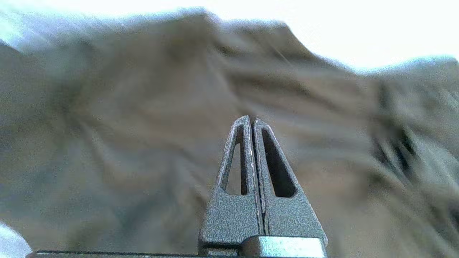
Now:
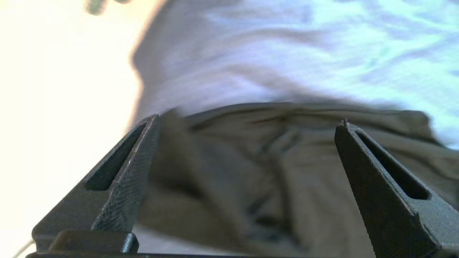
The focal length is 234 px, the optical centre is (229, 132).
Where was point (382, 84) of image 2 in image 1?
out of view
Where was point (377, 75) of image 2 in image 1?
out of view
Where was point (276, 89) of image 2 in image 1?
out of view
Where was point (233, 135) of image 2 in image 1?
out of view
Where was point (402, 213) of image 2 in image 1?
on the gripper
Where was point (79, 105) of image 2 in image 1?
out of view
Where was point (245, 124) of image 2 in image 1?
out of view
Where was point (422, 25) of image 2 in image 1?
out of view
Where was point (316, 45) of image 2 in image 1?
out of view
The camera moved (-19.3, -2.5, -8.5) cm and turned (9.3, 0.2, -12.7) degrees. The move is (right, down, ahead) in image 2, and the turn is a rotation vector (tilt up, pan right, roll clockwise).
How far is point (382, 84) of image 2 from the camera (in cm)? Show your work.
In image 1: out of view, so can't triangulate
Depth ≈ 29.6 cm
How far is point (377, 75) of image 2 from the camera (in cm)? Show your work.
In image 1: out of view, so can't triangulate
Depth ≈ 29.4 cm
